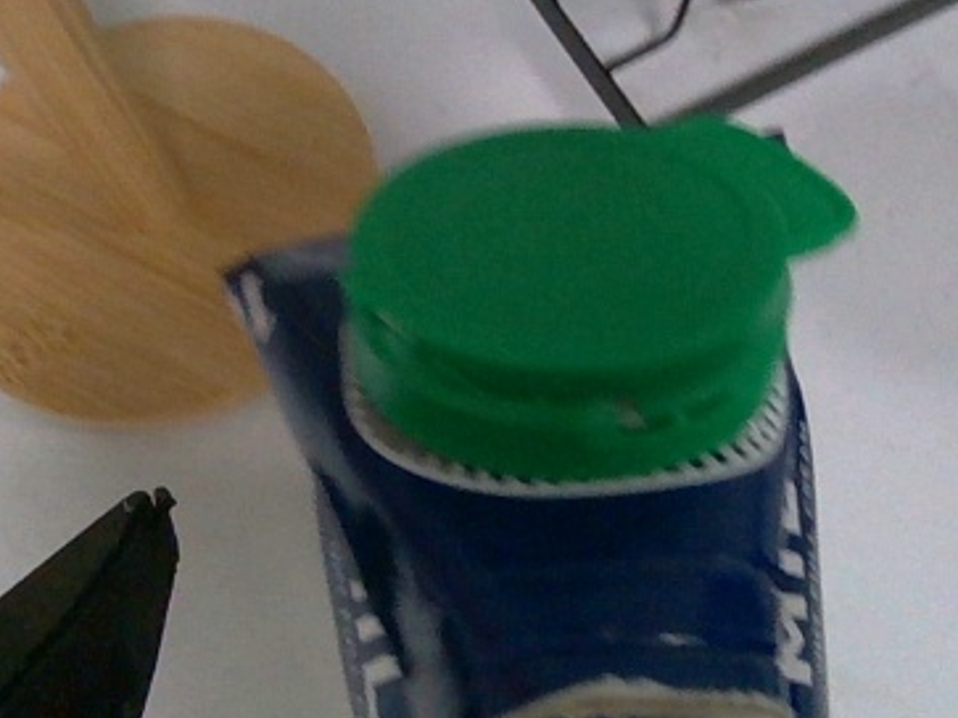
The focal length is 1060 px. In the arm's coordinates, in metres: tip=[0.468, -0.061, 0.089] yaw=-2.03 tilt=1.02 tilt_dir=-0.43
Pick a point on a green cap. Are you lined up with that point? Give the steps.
Green cap: pixel (571, 291)
Spot straight below the gripper: (579, 502)
Gap right in the picture ≈ -0.003 m
Gap up in the picture ≈ 0.003 m
Picture right, in the arm's axes = (cos(yaw), sin(yaw)) = (cos(-2.03), sin(-2.03)) = (-0.443, -0.896)
Picture up, in the arm's axes = (-sin(yaw), cos(yaw)) = (0.896, -0.443)
Move = gap right * picture right + gap up * picture up = -0.003 * (-0.443, -0.896) + 0.003 * (0.896, -0.443) = (0.004, 0.001) m
Target = tip + move = (0.468, -0.061) + (0.004, 0.001) = (0.472, -0.060) m
Length of the move = sqrt(0.004^2 + 0.001^2) = 0.004 m
Lined up (within 0.02 m)? 0.004 < 0.02, so yes
